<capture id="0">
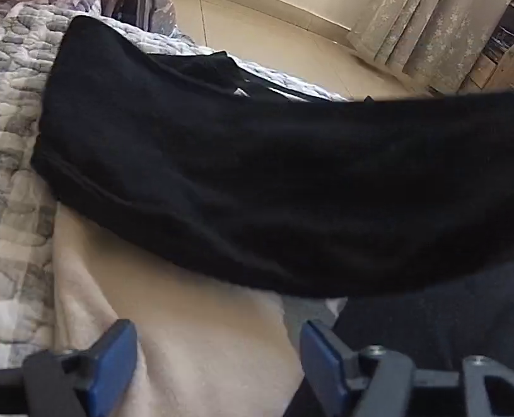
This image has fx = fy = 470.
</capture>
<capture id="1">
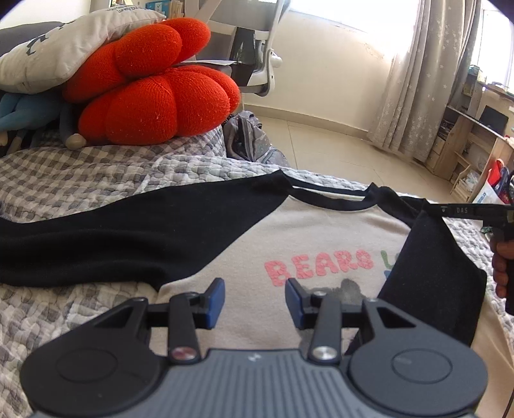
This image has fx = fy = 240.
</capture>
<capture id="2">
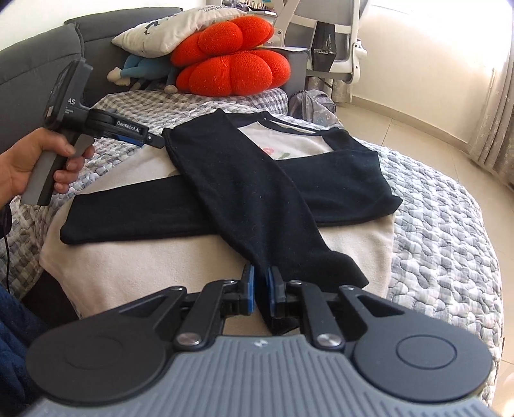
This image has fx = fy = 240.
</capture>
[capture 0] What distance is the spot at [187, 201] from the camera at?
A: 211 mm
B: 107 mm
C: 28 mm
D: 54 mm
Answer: A: 211 mm
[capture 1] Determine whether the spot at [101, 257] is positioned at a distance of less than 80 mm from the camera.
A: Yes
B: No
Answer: B: No
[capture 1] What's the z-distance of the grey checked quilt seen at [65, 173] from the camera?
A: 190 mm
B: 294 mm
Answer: B: 294 mm
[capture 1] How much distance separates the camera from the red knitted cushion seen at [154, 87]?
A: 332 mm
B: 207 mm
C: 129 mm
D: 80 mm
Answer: A: 332 mm
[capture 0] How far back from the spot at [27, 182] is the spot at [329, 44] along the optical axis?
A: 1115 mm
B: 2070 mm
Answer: B: 2070 mm
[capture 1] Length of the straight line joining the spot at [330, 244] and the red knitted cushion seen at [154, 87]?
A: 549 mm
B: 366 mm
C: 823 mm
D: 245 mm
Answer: B: 366 mm
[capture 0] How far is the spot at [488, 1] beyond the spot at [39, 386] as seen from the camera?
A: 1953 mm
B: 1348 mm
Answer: A: 1953 mm
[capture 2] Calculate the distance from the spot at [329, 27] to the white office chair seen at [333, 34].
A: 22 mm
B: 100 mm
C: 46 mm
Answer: C: 46 mm
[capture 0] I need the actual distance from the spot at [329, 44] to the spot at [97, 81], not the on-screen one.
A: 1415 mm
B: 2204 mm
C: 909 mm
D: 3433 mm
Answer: B: 2204 mm
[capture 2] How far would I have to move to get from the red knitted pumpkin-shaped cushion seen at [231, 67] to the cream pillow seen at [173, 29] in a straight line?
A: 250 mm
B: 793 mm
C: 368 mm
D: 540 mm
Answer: A: 250 mm
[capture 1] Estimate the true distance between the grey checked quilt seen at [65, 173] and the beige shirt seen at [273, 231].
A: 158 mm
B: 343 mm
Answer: B: 343 mm
